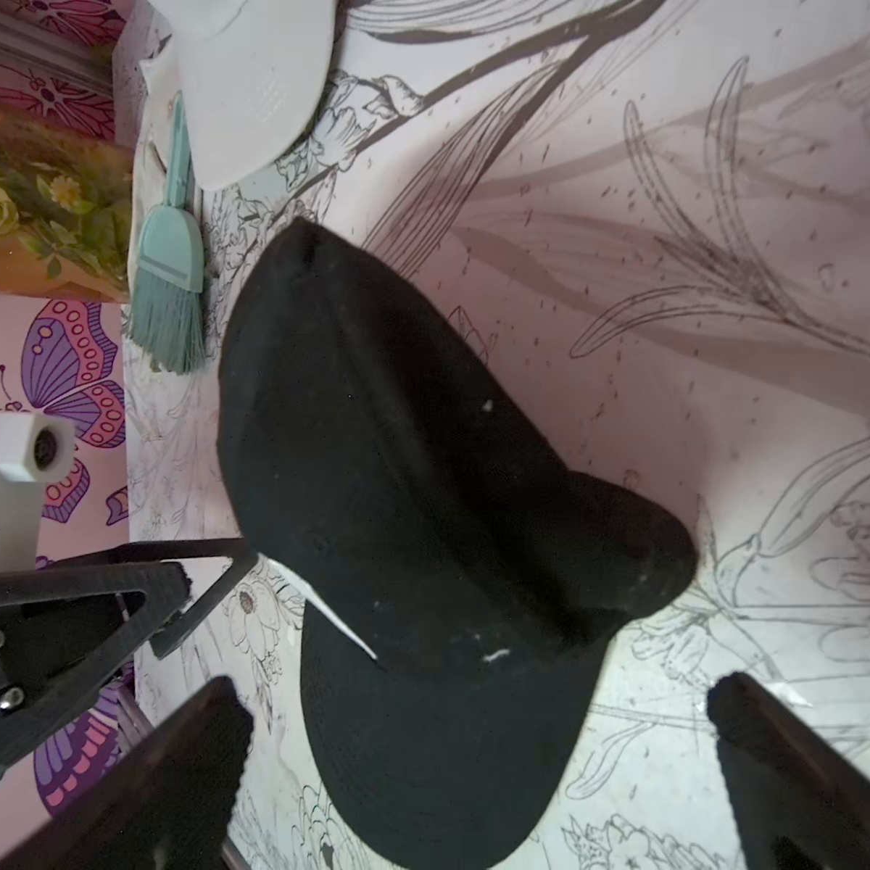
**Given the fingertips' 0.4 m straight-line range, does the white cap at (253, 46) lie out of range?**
No.

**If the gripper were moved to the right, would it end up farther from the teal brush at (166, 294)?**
Yes.

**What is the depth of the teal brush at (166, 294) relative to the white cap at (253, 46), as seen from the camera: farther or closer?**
Farther.

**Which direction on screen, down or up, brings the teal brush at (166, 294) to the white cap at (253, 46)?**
Up.

